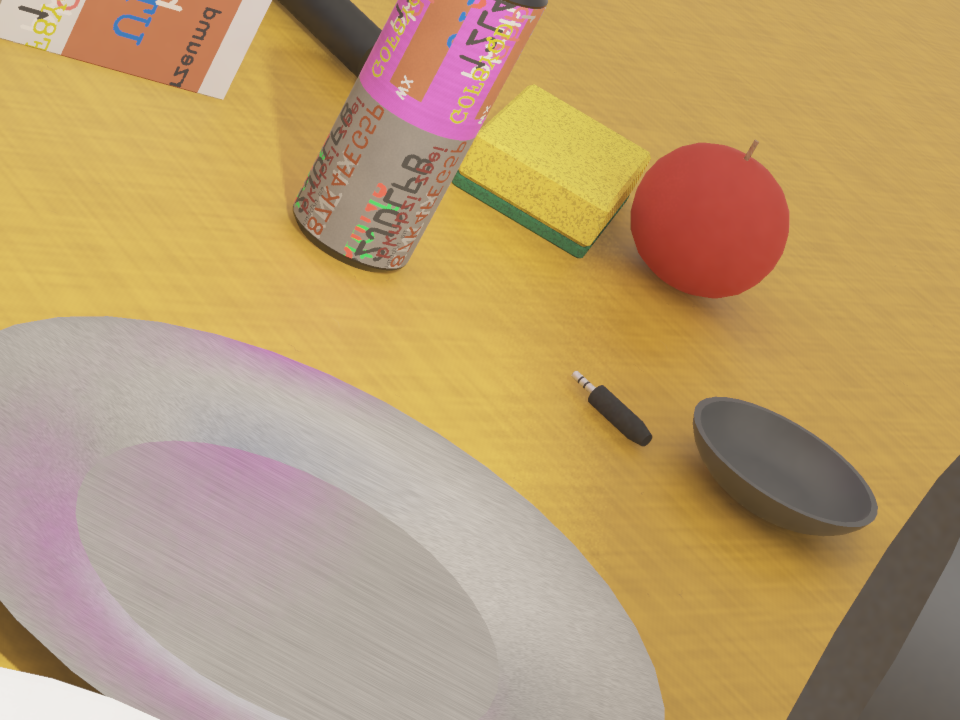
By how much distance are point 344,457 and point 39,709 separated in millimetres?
262

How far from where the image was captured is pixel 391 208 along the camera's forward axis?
102.4cm

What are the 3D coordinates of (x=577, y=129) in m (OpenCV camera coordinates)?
(0.047, -0.111, 1.230)

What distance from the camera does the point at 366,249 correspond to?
103.1cm

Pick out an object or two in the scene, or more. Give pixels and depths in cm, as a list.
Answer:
- sponge (552, 170): 116.3 cm
- bowl (781, 469): 106.2 cm

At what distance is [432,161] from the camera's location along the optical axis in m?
1.017

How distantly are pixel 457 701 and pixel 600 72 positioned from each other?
69.8cm

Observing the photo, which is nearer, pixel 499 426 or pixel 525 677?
pixel 525 677

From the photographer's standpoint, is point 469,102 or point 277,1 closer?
point 469,102

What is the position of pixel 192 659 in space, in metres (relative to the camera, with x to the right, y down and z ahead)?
(-0.083, 0.087, 0.738)

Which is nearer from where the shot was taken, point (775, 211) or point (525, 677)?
point (525, 677)

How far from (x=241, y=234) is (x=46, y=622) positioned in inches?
13.30

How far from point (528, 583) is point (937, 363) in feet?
1.578

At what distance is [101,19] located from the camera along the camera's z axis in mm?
1077

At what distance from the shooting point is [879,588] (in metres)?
0.586

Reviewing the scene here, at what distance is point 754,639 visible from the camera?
0.929 metres

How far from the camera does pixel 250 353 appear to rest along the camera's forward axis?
2.934ft

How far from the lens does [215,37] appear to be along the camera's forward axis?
110.3cm
